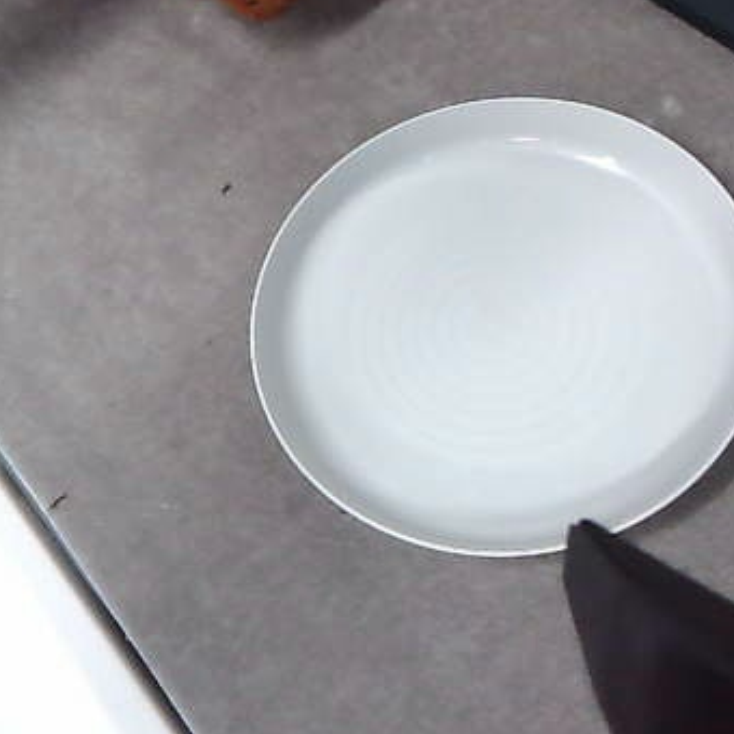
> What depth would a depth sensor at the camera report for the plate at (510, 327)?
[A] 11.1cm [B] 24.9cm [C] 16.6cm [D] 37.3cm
D
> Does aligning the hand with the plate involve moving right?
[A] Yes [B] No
A
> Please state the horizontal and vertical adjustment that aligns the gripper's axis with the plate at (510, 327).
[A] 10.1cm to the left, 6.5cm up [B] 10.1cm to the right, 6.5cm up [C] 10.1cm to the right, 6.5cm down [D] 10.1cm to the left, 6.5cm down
C
